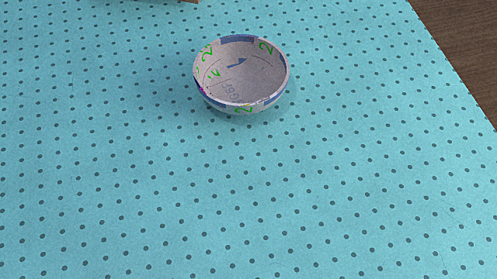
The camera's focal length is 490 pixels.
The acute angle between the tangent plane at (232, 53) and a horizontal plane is 61 degrees.
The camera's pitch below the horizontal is 56 degrees.
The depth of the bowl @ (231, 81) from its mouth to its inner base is 1.0 inches.
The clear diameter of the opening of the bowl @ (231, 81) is 3.0 inches.
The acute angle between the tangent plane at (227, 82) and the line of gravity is 90 degrees.
